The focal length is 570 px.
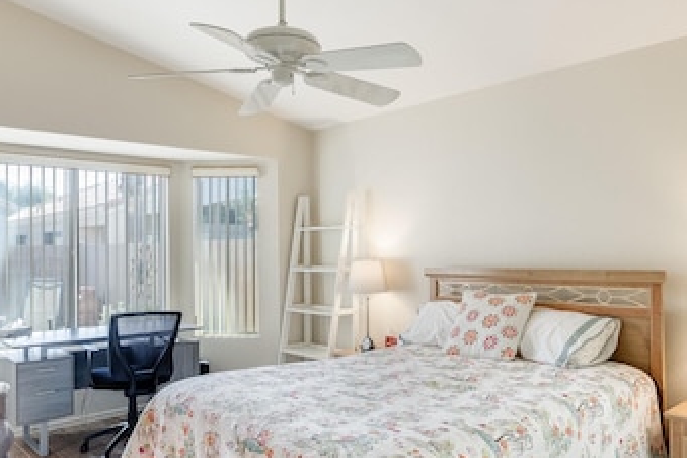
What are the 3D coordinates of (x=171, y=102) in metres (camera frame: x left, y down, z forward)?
(1.32, -0.97, 4.46)

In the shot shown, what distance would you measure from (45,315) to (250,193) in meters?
1.95

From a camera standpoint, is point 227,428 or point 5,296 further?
point 5,296

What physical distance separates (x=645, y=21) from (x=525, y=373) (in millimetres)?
1900

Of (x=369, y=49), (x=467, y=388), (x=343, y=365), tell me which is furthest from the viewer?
(x=343, y=365)

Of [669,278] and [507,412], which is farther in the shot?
[669,278]

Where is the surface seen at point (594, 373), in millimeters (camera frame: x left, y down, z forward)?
(-1262, 731, 2816)

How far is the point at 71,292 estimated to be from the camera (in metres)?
4.70

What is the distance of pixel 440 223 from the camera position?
4235mm

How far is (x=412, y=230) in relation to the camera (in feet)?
14.6

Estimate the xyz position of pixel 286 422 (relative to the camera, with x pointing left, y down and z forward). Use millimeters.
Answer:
(210, 725, 2112)

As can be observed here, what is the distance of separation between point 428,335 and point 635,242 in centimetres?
136

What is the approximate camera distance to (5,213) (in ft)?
14.5

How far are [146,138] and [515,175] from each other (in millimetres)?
2679

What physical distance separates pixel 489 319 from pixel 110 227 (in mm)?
3295

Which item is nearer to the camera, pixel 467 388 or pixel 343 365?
pixel 467 388

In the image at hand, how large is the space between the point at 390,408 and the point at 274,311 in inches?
118

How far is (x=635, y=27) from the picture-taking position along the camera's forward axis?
9.83ft

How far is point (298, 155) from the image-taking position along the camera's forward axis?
5.28 metres

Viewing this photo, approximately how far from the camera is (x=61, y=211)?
4691 mm

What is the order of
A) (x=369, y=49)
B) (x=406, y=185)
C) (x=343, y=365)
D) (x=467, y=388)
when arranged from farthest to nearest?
(x=406, y=185) > (x=343, y=365) > (x=467, y=388) > (x=369, y=49)

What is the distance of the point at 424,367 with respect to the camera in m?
3.06

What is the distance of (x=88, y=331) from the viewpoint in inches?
172
